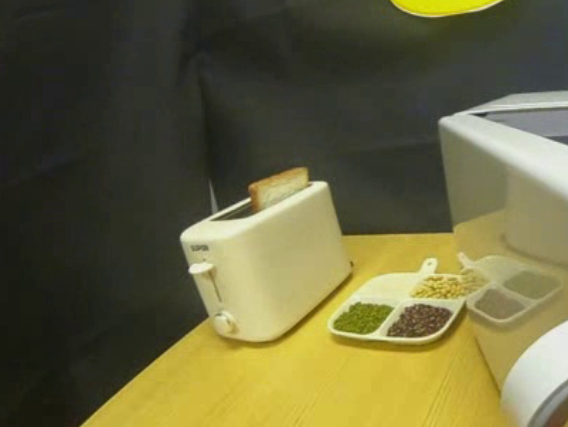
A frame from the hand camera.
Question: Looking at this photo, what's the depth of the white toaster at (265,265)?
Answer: 56 centimetres

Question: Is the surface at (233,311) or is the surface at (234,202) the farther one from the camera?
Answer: the surface at (234,202)

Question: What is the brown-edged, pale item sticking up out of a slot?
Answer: It is a slice of bread.

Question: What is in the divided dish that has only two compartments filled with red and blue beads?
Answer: The divided dish actually has three filled compartments, holding green, dark reddish-brown and pale tan beans or similar items.

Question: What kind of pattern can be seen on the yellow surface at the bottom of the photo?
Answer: It has a wood grain pattern.

